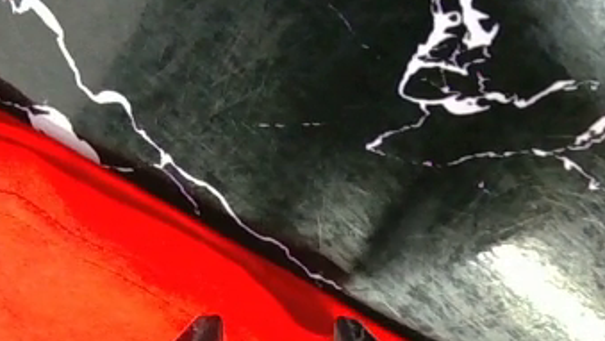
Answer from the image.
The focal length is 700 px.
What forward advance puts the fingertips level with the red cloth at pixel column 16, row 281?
2.7 cm from the fingertips.

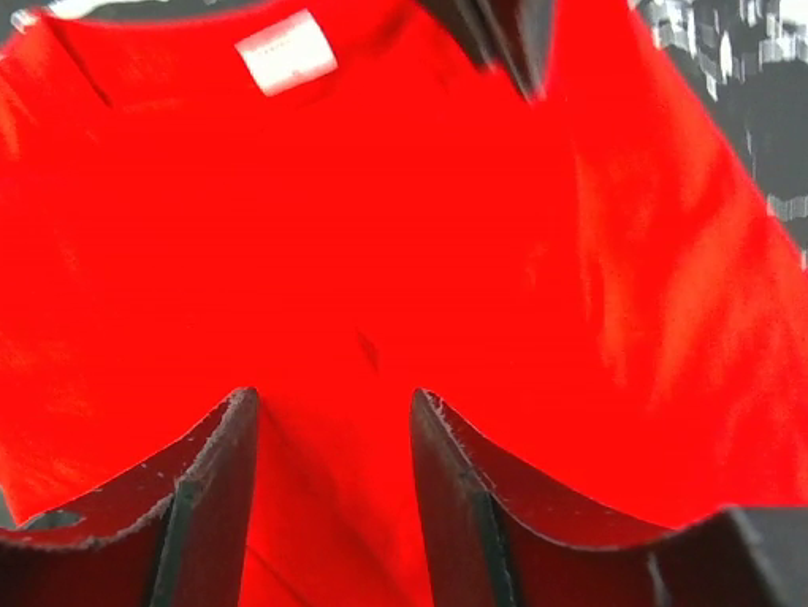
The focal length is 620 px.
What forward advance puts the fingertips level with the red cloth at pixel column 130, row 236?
5.8 cm from the fingertips.

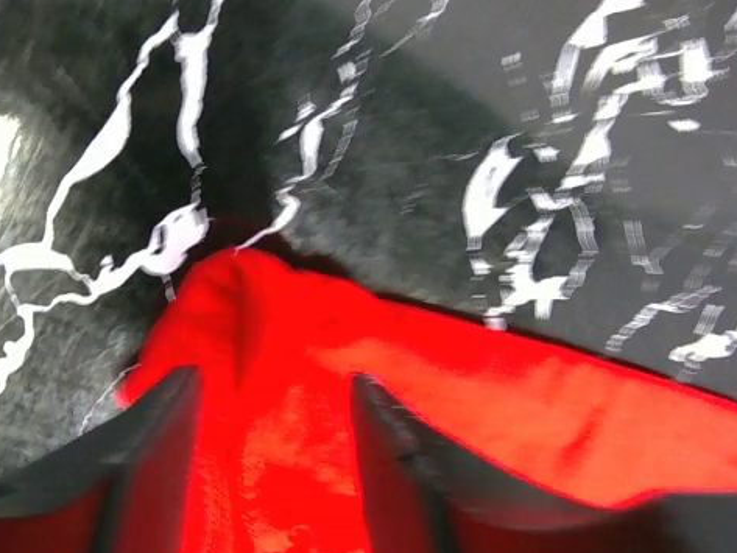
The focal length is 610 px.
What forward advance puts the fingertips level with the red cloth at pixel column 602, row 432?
2.1 cm from the fingertips.

